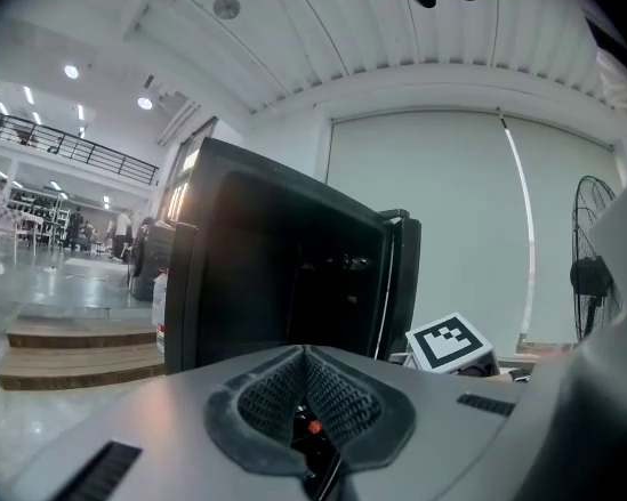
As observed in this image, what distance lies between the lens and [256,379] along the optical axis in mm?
64

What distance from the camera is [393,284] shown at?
33.2 cm

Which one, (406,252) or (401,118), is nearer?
(406,252)

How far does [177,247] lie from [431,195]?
5.344 ft

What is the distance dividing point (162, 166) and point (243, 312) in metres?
7.261

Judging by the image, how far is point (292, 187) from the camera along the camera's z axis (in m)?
0.235

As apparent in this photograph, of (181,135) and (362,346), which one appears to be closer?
(362,346)

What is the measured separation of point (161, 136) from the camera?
414.5 cm

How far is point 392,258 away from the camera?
1.147 ft

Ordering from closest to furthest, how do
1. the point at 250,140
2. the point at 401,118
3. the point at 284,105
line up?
the point at 401,118, the point at 284,105, the point at 250,140

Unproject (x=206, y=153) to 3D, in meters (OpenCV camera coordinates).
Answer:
(-0.121, -0.114, 0.166)

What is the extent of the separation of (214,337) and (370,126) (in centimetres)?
219.7

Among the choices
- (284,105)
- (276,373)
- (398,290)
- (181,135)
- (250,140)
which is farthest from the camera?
(181,135)

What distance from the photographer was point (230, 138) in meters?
2.455

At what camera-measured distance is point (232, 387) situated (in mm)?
56

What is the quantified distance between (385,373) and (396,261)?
0.992 ft

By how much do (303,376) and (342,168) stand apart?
1.855 metres

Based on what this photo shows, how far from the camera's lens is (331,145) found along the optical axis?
1.790 m

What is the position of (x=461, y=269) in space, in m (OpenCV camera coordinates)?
(1.102, 0.126, 1.067)

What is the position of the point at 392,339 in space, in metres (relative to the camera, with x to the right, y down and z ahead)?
(0.160, 0.176, 0.306)

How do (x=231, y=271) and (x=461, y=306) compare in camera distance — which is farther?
(x=461, y=306)

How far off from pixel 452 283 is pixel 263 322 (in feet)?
4.341

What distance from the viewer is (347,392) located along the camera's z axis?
0.066 metres
